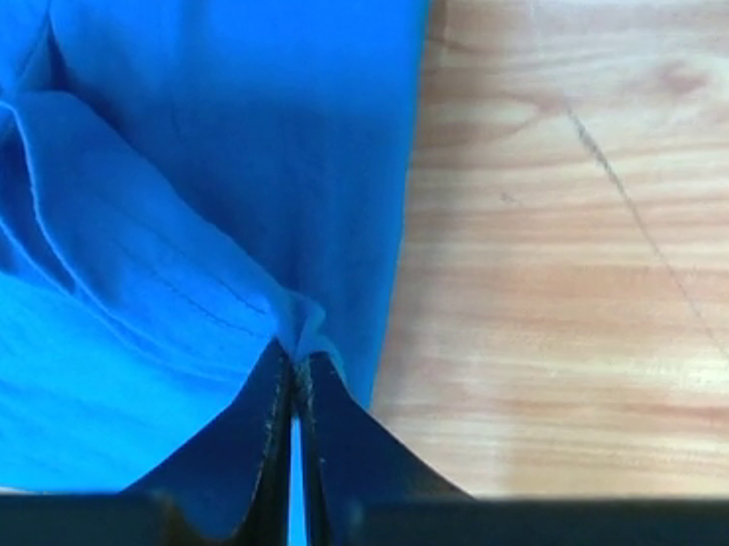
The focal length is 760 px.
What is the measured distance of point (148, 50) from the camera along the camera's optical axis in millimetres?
169

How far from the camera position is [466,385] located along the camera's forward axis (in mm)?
245

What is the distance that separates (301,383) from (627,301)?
0.415 ft

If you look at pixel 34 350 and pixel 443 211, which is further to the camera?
pixel 34 350

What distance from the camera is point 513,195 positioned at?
19.8 centimetres

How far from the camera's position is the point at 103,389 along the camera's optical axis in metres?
0.239

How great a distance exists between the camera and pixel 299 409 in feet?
0.372

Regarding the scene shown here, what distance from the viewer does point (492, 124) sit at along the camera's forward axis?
185 millimetres

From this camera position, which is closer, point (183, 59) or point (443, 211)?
point (183, 59)

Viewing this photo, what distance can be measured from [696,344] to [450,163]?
0.298 feet

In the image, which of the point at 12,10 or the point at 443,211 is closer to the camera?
the point at 12,10

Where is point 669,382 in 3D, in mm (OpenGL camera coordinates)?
(90, -32, -233)

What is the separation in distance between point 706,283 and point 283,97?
0.122m

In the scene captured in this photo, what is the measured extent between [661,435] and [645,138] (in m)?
0.109

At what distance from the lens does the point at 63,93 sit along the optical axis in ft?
0.576

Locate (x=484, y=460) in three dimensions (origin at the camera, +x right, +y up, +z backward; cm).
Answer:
(4.1, -6.4, -26.8)

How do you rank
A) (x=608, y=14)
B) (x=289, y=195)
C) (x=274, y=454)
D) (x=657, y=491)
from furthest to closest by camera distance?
(x=657, y=491)
(x=289, y=195)
(x=608, y=14)
(x=274, y=454)

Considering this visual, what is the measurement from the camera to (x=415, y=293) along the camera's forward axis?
0.732ft

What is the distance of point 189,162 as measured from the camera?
0.185 m

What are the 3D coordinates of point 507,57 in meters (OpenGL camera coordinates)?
(0.032, 0.049, -0.174)

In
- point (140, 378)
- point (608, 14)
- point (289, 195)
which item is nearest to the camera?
point (608, 14)

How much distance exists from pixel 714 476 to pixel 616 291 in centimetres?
8.8

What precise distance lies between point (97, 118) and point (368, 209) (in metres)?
0.070
